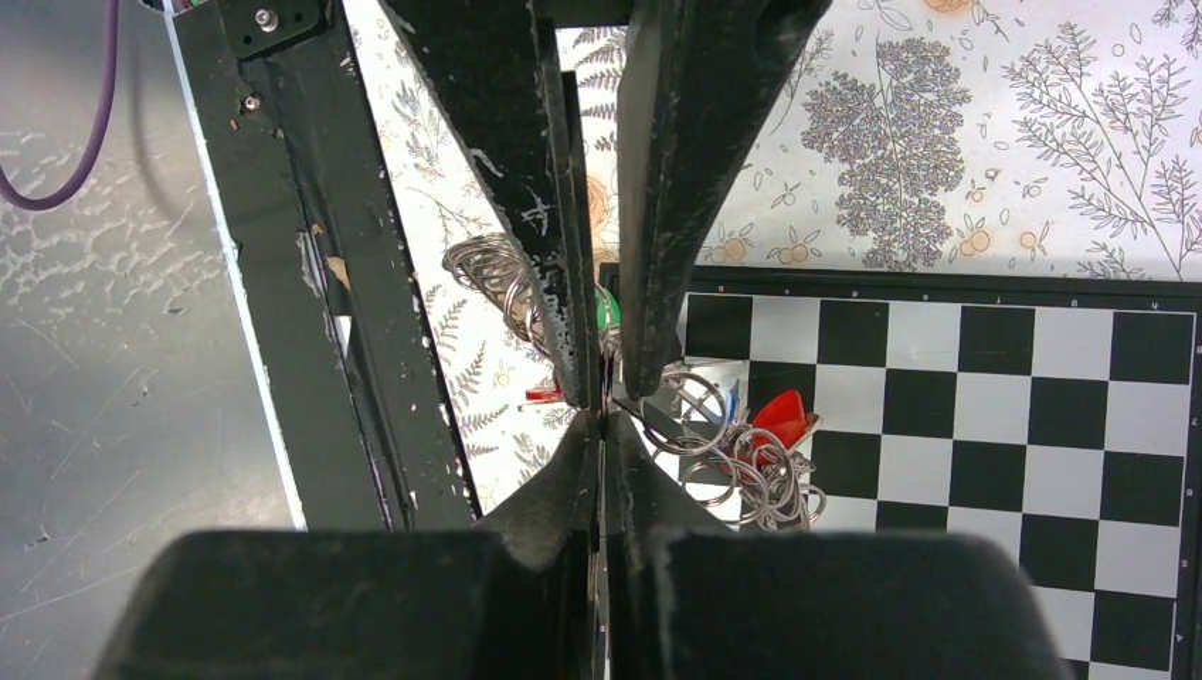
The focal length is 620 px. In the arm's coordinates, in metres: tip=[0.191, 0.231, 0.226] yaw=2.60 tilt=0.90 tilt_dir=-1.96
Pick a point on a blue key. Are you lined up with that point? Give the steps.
Blue key: pixel (726, 404)
Where the gripper would land if lowered straight down: (677, 380)
Gap right in the picture ≈ 0.028 m
Gap up in the picture ≈ -0.011 m
Picture right, in the arm's axes = (cos(yaw), sin(yaw)) = (cos(2.60), sin(2.60)) = (-0.857, 0.516)
Picture up, in the arm's axes = (-sin(yaw), cos(yaw)) = (-0.516, -0.857)
Move = gap right × picture right + gap up × picture up = 0.028 × (-0.857, 0.516) + (-0.011) × (-0.516, -0.857) = (-0.018, 0.024) m
Target = tip + move = (0.191, 0.231) + (-0.018, 0.024) = (0.173, 0.255) m
Distance to move = √((-0.018)² + 0.024²) = 0.030 m
Lined up (within 0.02 m)? 0.030 ≥ 0.02, so no
